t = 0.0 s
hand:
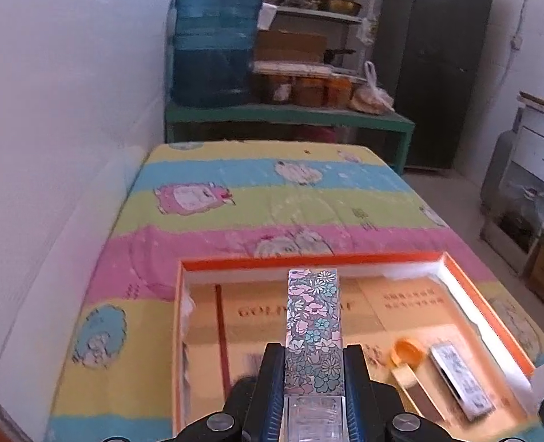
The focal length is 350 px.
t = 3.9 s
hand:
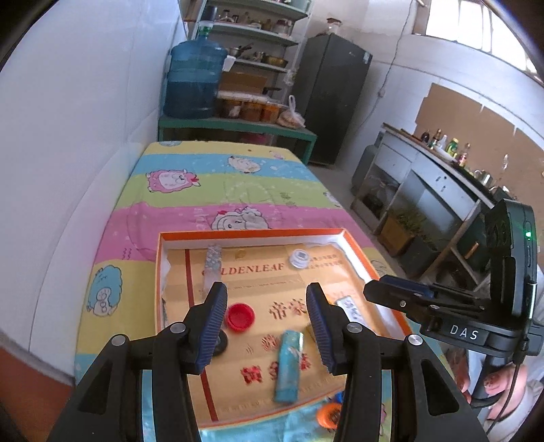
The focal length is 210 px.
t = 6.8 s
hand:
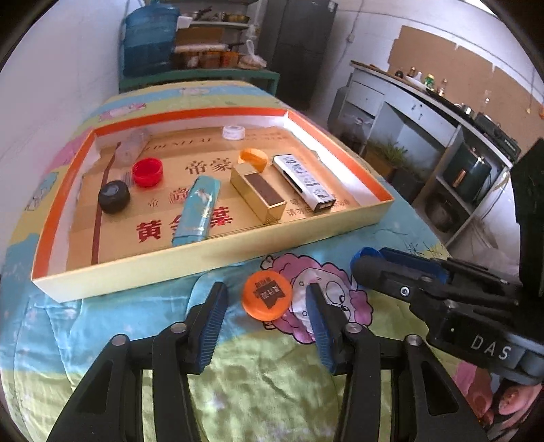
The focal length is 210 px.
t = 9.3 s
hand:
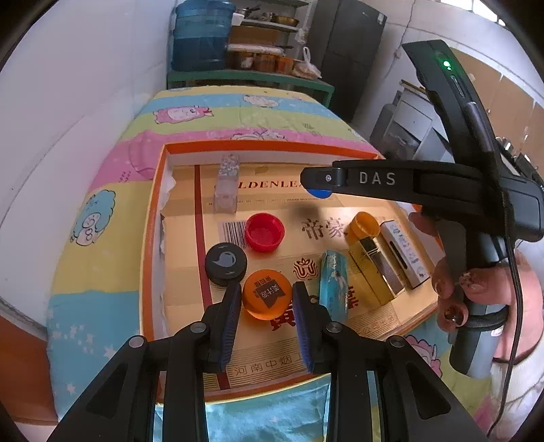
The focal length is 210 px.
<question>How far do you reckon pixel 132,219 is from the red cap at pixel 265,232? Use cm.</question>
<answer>12.1 cm</answer>
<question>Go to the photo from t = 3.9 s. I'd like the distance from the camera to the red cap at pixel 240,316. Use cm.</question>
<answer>21.5 cm</answer>
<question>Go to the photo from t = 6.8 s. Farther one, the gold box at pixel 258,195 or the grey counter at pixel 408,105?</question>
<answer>the grey counter</answer>
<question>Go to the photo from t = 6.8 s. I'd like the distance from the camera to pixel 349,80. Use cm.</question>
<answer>134.3 cm</answer>
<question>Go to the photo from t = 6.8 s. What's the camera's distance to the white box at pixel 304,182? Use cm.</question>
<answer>19.4 cm</answer>
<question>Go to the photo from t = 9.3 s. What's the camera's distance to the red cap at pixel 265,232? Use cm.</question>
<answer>16.9 cm</answer>
